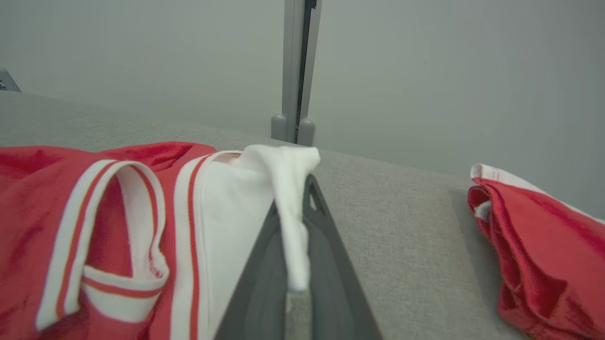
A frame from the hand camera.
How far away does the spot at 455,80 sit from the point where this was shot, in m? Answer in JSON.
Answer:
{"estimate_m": 0.416}
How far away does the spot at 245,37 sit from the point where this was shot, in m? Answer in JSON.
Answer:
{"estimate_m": 0.455}
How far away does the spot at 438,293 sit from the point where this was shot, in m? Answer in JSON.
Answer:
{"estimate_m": 0.155}
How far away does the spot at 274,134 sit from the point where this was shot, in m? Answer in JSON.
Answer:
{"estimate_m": 0.577}
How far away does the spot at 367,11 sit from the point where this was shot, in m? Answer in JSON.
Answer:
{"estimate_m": 0.383}
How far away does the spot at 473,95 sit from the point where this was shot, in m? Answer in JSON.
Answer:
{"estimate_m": 0.425}
